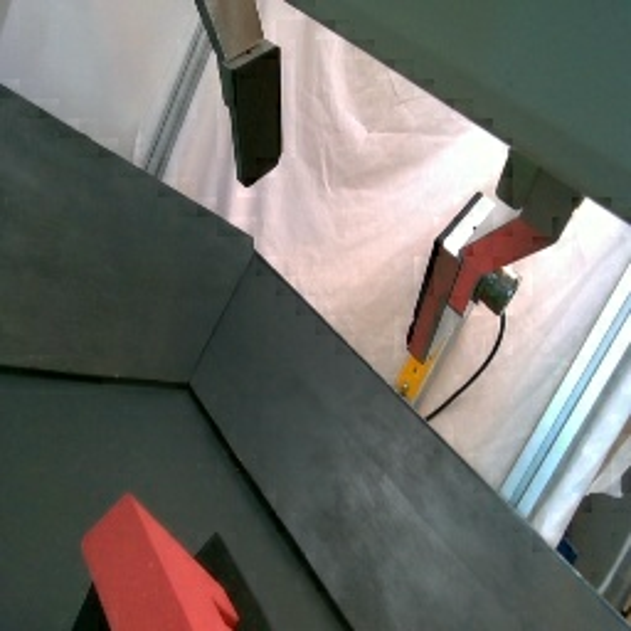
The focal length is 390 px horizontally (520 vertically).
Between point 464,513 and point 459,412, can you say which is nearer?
point 464,513

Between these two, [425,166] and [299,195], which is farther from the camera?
[299,195]

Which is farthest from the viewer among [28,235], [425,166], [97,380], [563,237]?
[425,166]

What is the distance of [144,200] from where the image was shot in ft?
1.62

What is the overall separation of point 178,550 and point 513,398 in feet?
1.57

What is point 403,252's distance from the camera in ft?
2.08

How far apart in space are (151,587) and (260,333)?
0.42 m

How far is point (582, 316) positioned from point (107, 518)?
567mm

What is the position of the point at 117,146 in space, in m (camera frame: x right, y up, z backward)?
(-0.473, 0.319, -0.948)

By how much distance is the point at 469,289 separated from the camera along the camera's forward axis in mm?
110

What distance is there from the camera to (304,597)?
37.8cm

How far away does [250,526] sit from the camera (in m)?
0.41

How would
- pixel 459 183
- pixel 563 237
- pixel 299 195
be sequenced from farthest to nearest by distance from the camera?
pixel 299 195, pixel 459 183, pixel 563 237

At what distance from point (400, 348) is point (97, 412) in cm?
41.8

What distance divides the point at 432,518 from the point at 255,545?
0.645 feet

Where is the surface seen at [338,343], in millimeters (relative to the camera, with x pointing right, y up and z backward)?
(45, -28, -563)

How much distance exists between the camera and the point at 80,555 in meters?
0.27

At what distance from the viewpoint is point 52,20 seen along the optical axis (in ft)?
2.58

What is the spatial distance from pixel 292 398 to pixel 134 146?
0.75 metres

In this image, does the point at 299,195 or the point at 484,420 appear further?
the point at 299,195

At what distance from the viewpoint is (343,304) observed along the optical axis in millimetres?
663

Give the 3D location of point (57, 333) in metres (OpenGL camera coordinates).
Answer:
(-0.254, -0.012, -0.388)

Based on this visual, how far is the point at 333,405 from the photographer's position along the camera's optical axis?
506 mm
